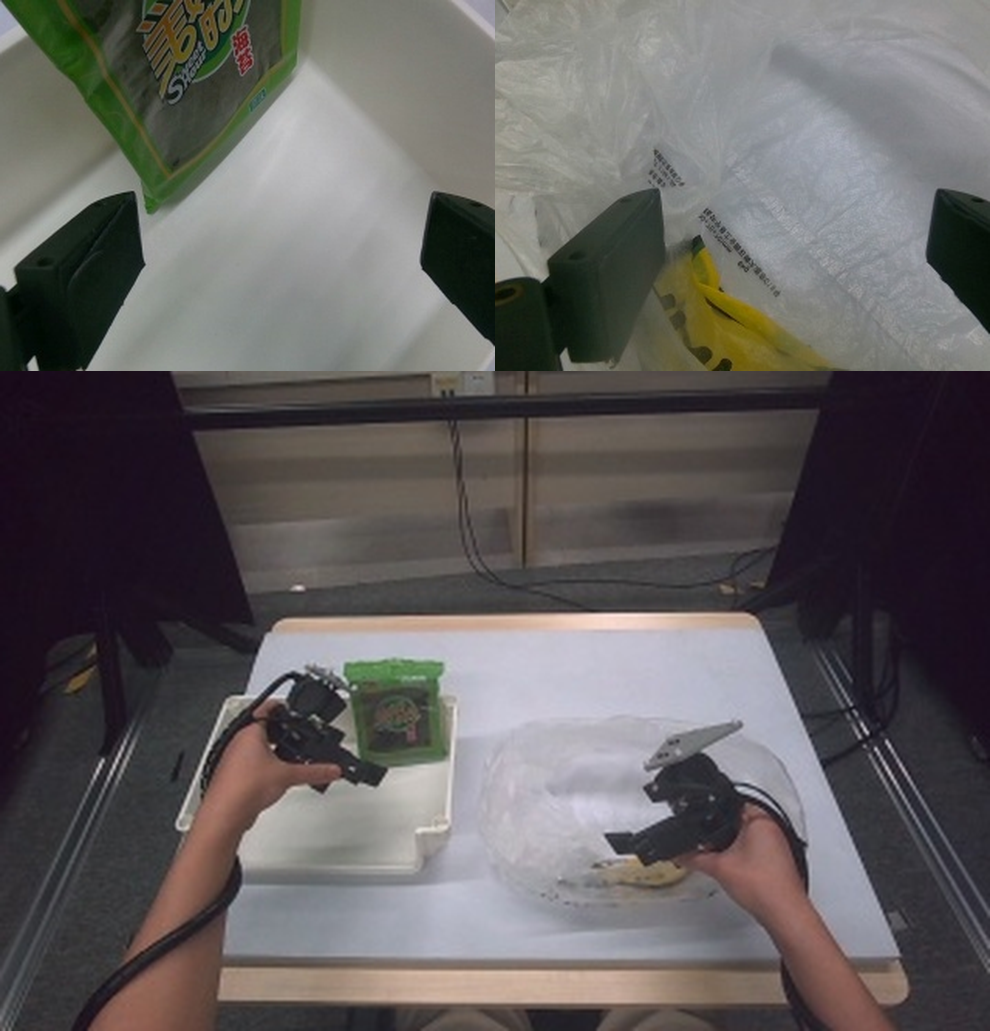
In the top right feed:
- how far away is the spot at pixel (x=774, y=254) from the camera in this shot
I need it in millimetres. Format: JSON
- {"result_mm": 167}
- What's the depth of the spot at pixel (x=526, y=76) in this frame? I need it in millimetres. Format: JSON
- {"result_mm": 137}
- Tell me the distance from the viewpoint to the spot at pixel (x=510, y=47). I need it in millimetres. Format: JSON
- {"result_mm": 145}
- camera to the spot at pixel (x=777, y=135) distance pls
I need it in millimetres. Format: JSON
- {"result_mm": 191}
